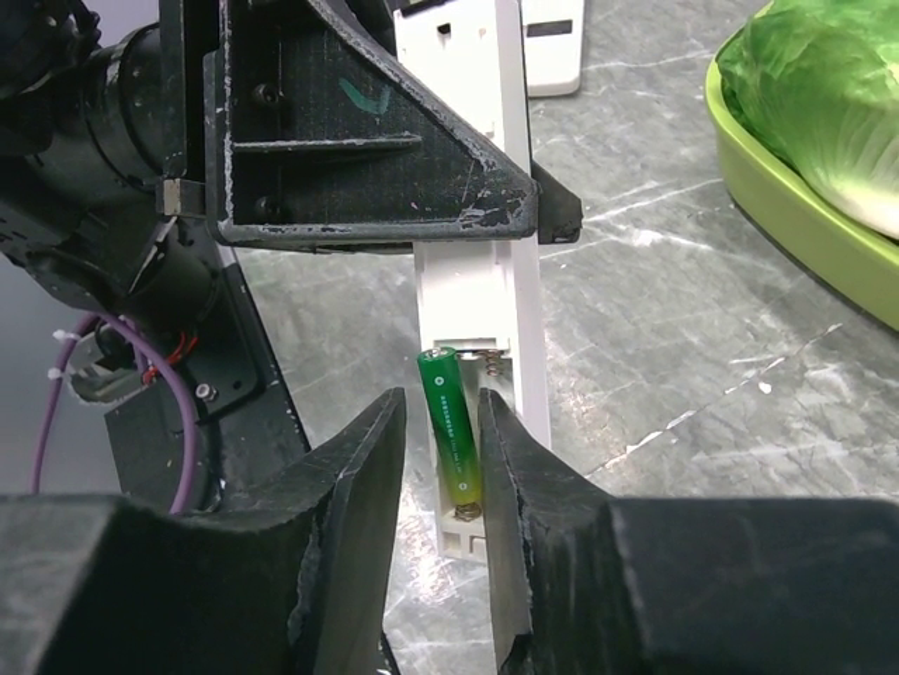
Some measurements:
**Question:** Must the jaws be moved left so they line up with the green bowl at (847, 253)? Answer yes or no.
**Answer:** no

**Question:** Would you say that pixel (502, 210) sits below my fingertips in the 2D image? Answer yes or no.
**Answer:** no

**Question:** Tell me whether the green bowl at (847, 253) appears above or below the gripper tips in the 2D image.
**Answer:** above

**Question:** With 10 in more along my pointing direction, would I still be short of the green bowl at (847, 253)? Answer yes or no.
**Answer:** no

